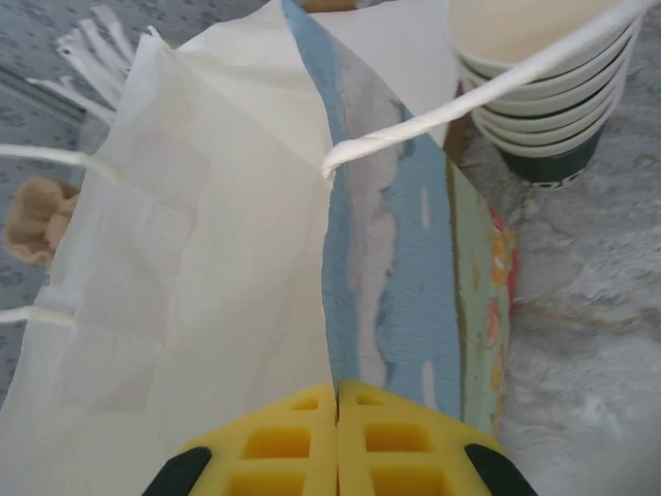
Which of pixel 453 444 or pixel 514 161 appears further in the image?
pixel 514 161

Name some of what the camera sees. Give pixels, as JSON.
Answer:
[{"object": "white paper handle", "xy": [465, 103]}]

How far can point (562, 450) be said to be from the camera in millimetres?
296

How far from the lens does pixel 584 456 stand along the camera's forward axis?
0.289 m

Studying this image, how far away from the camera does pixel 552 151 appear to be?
256mm

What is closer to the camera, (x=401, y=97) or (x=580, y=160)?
(x=580, y=160)

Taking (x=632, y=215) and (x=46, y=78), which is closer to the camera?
(x=632, y=215)

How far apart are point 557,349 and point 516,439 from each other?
77 mm

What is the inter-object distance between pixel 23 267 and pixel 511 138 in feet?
2.832

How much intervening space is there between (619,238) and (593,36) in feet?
0.644

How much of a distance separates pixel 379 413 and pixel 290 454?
1.8cm

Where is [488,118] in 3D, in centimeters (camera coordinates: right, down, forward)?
(9.6, -8.0, 24.7)

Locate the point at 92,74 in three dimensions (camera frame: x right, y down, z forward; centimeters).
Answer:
(-25.4, -18.4, 42.4)

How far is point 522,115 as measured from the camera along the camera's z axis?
22.6cm

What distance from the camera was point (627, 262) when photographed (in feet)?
0.997

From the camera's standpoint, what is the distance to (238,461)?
60mm

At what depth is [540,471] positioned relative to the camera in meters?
0.299

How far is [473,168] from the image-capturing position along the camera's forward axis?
0.382m
